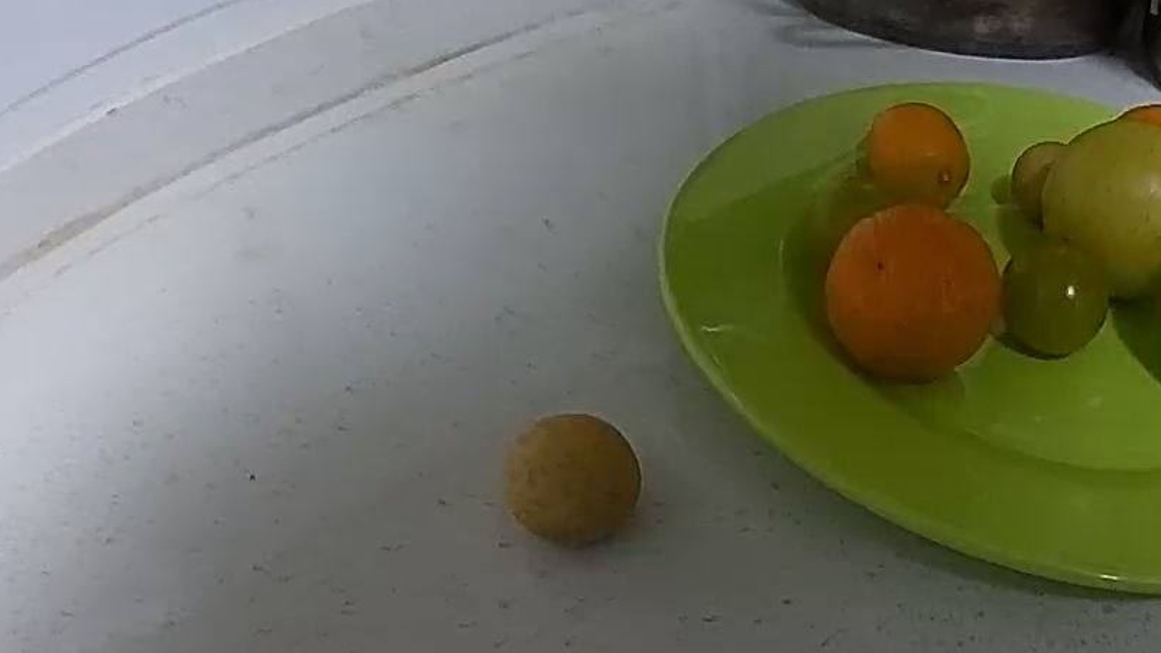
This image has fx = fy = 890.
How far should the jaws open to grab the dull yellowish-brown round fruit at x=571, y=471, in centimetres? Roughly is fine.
Approx. 3 cm
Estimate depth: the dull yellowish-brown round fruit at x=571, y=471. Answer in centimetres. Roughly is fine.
Approx. 17 cm
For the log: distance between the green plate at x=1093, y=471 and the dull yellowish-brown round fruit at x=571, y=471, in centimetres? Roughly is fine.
Approx. 11 cm
